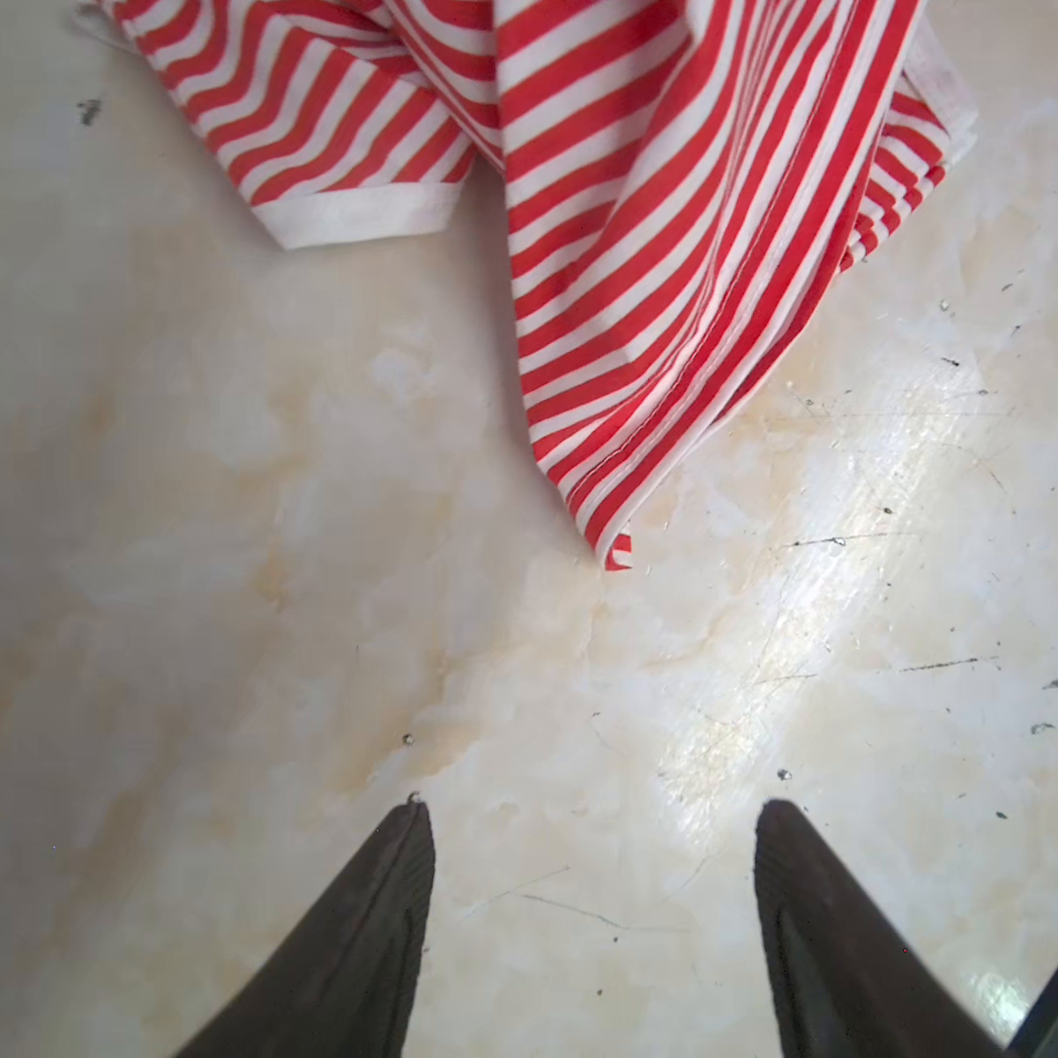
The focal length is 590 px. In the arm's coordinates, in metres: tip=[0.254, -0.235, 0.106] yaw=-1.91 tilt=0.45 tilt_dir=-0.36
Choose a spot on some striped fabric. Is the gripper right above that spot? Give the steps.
Striped fabric: at (715, 145)
Going straight down, the gripper lands at: (572, 672)
Offset right in the picture ≈ 0.028 m
Offset up in the picture ≈ 0.119 m
Picture right, in the arm's axes = (cos(yaw), sin(yaw)) = (cos(-1.91), sin(-1.91)) = (-0.333, -0.943)
Picture up, in the arm's axes = (-sin(yaw), cos(yaw)) = (0.943, -0.333)
Move = offset right × picture right + offset up × picture up = 0.028 × (-0.333, -0.943) + 0.119 × (0.943, -0.333) = (0.103, -0.066) m
Target = tip + move = (0.254, -0.235) + (0.103, -0.066) = (0.357, -0.301) m
Length of the move = √(0.103² + (-0.066)²) = 0.122 m
Lined up (within 0.02 m)? 0.122 ≥ 0.02, so no
